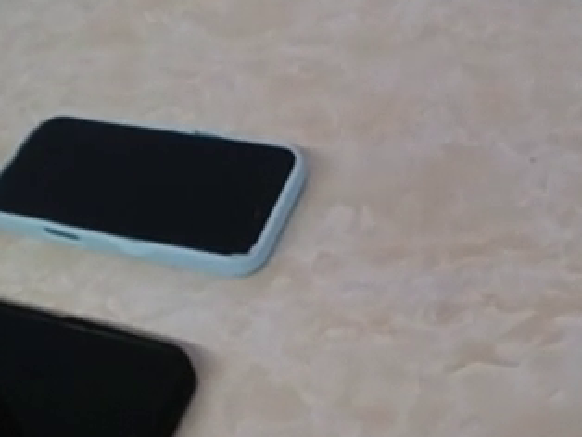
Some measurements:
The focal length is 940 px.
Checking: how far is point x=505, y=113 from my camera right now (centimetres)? approx. 46.0 centimetres
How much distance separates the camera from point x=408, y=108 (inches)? approx. 18.6 inches
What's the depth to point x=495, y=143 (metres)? approx. 0.446 metres
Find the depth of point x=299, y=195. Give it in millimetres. approx. 441 millimetres
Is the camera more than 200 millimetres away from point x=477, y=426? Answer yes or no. yes
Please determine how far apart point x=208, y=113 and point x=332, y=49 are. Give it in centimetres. approx. 8.0 centimetres
